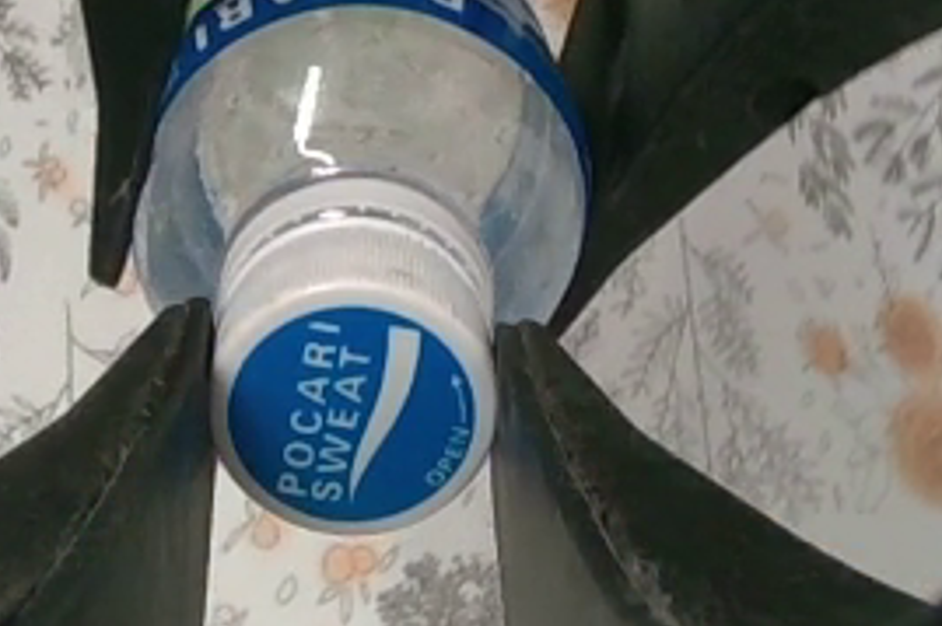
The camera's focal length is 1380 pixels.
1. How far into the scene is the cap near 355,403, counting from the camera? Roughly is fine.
14 cm.
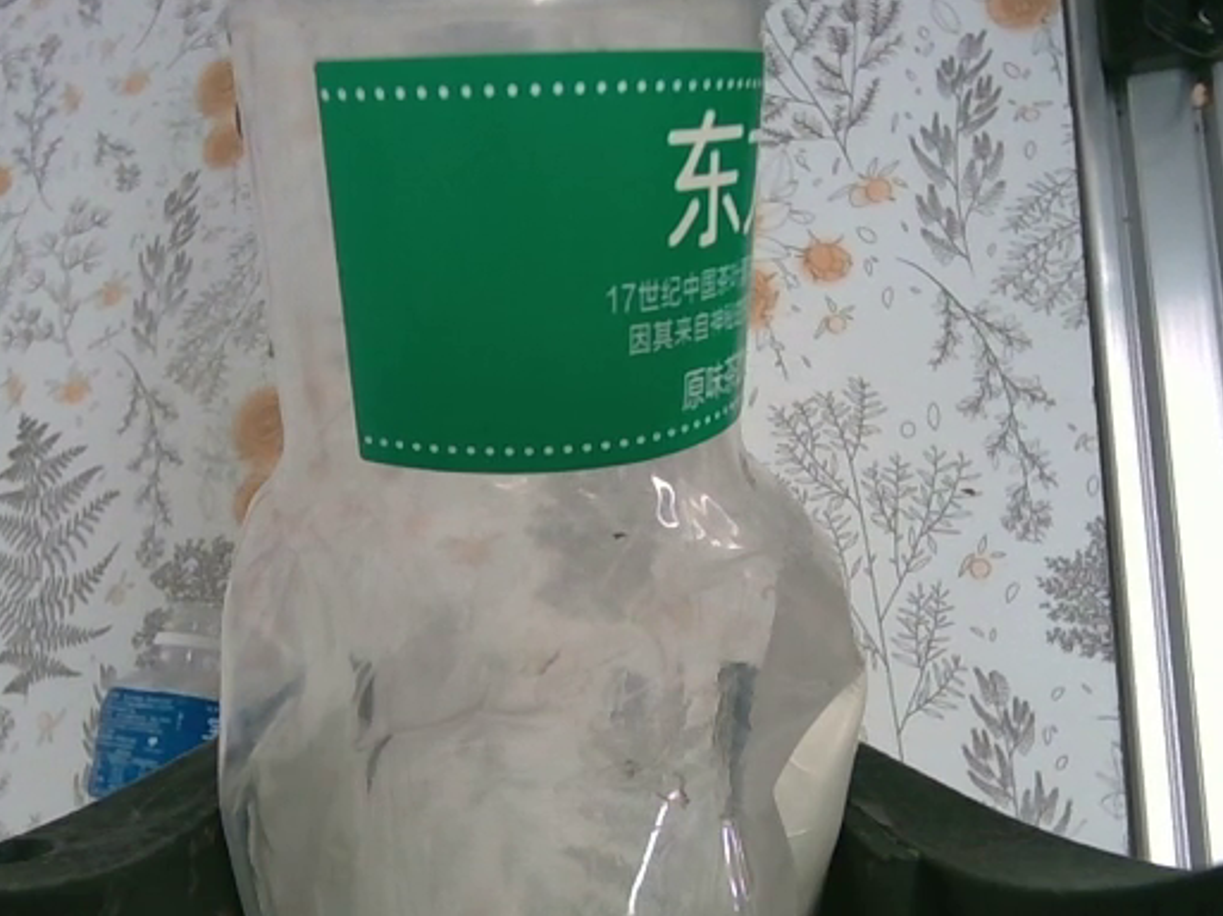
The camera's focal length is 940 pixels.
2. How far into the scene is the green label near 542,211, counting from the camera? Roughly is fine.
6 cm.
